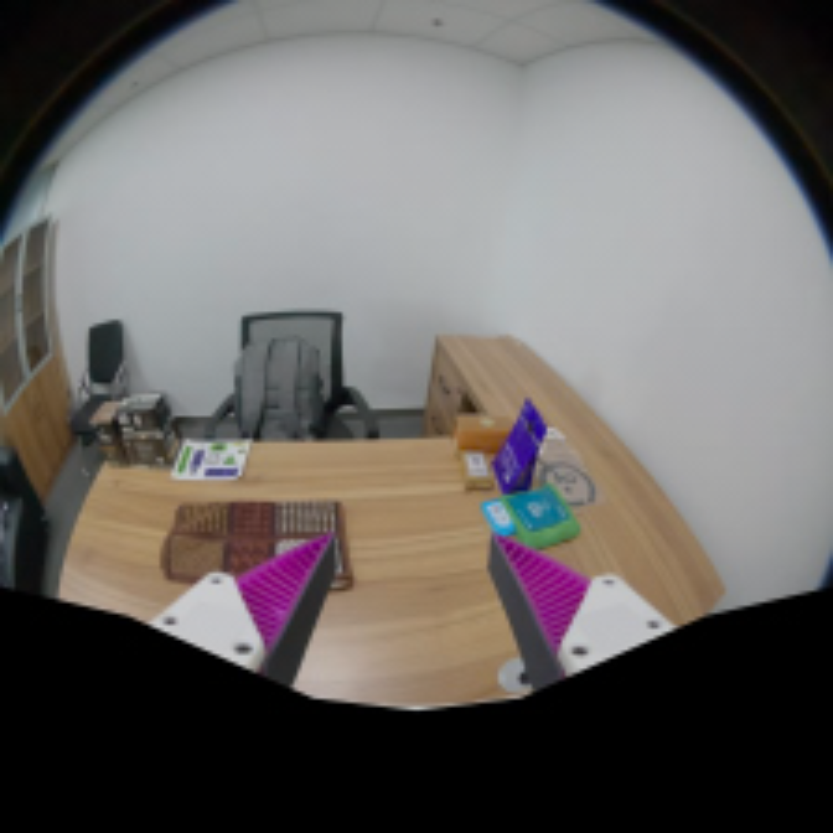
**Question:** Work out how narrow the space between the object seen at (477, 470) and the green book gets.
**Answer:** ~2 inches

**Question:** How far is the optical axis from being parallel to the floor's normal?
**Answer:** ~56°

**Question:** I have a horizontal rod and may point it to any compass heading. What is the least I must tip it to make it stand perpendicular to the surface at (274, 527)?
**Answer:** ~88°

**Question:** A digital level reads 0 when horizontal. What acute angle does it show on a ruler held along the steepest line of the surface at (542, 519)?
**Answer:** ~6°

